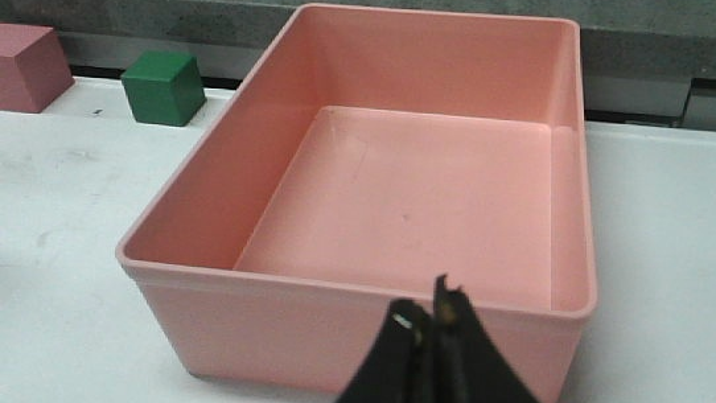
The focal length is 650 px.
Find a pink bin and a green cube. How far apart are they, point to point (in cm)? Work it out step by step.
Pink bin: pixel (394, 149), depth ≈ 56.4 cm
Green cube: pixel (163, 85), depth ≈ 57.2 cm
Gap in the image plane ≈ 21.0 cm
Depth gap = 57.2 − 56.4 = 0.8 cm
Straight-line distance = √(gap in the image plane² + depth gap²) = √(21.0² + 0.8²) = 21.0 cm
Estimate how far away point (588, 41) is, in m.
0.56
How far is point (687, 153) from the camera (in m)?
0.56
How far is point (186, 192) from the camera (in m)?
0.39
